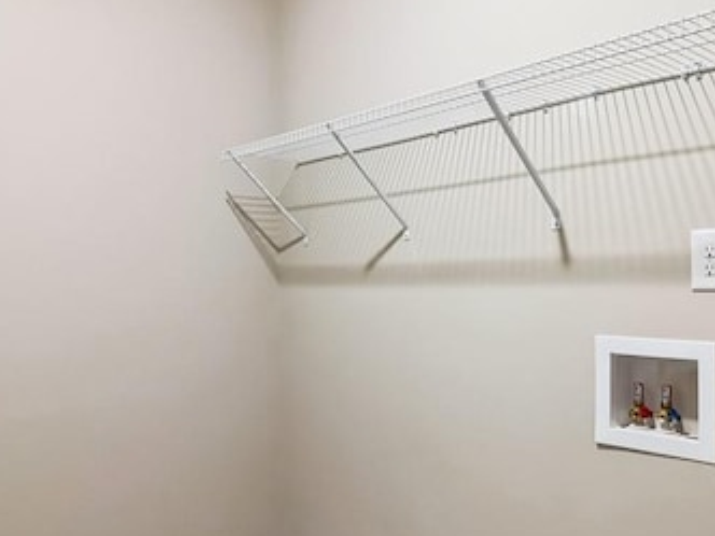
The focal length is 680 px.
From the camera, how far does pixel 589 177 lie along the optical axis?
1565 millimetres

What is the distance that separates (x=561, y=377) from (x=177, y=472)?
1433 millimetres

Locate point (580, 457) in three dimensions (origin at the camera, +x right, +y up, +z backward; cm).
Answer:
(54, -45, -157)

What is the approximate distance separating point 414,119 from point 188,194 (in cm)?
89

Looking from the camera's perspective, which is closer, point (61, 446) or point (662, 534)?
point (662, 534)

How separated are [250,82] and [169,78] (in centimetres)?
31

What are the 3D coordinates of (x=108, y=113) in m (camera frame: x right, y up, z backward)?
(-0.78, 0.49, -2.34)

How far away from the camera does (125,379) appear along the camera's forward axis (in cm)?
234

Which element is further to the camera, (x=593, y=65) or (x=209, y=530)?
(x=209, y=530)

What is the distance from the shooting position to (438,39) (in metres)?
1.99

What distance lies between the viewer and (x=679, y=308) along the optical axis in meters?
1.38

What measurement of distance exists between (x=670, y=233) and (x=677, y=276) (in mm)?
94

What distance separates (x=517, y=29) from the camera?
5.73ft

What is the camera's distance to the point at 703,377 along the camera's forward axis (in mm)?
1330

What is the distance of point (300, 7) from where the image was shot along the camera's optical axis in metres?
2.59

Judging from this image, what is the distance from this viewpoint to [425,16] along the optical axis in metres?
2.04

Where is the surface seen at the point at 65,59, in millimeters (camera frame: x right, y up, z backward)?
(-885, 640, -2271)

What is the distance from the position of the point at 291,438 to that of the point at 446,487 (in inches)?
32.3

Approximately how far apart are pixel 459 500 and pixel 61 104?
170cm

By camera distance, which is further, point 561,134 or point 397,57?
point 397,57

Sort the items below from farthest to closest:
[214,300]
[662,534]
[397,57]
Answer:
[214,300], [397,57], [662,534]

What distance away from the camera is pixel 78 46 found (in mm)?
2293

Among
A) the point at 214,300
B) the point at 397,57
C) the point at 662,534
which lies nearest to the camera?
the point at 662,534
